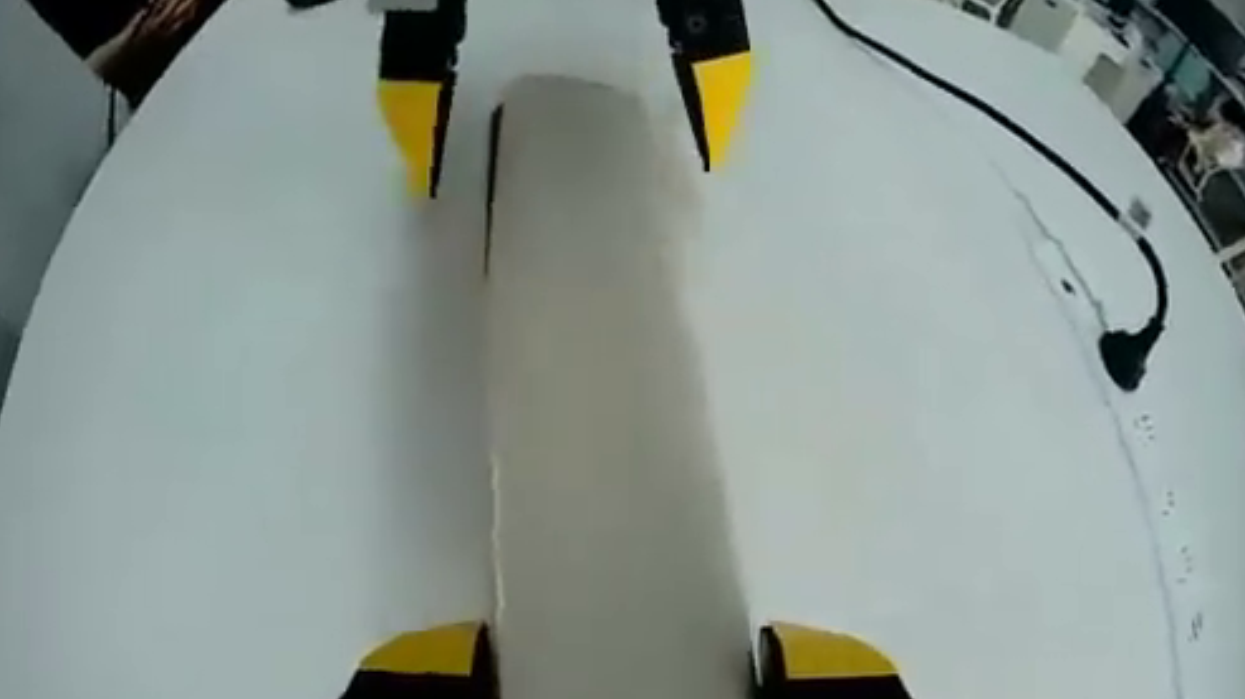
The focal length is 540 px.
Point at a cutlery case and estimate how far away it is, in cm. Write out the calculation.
Pixel: (612, 460)
Edge pixels: (492, 444), (708, 424)
Size in the image = √((708 - 492)² + (444 - 424)²) = 217 px
True size ≈ 5.2 cm
Distance from the camera = focal length · true size / size in the image = 540 · 5.2 / 217 = 12.9 cm
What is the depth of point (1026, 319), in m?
0.21
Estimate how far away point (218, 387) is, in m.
0.15
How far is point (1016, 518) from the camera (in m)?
0.16
